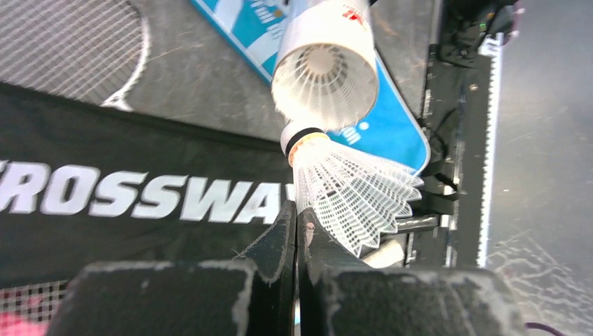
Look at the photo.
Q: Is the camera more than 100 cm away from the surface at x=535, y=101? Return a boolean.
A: false
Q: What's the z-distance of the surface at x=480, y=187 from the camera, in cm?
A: It's about 46.0 cm away.
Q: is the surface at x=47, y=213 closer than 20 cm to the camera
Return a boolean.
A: false
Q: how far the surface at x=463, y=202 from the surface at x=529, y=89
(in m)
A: I get 0.239 m.
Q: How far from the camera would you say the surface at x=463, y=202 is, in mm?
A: I'd say 450 mm.
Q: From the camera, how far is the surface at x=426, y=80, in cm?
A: Looks like 46.4 cm.
